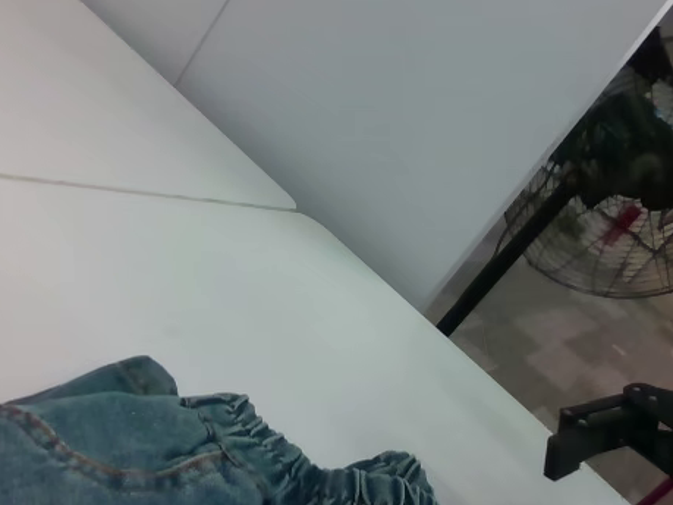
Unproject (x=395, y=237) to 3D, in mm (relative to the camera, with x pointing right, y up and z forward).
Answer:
(60, 16, 920)

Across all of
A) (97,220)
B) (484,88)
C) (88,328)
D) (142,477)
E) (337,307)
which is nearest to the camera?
(142,477)

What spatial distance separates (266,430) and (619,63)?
0.594 m

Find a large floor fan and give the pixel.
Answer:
(648, 181)

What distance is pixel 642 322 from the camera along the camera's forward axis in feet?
18.310

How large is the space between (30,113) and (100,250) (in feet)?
0.550

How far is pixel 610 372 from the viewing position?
429.5 cm

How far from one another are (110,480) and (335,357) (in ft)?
1.073

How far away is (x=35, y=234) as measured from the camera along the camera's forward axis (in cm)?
50.8

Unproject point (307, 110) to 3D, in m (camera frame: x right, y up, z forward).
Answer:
(-0.031, 0.150, 0.955)

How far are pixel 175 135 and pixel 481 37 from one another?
30.9cm

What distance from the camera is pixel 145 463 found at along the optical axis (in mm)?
323

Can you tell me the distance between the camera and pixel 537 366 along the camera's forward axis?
3612mm

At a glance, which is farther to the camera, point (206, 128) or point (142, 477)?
point (206, 128)

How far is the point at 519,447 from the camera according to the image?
71.0 centimetres

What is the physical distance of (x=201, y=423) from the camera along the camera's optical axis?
354mm

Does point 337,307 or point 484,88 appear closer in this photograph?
point 337,307

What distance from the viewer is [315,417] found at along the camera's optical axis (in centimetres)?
53.3
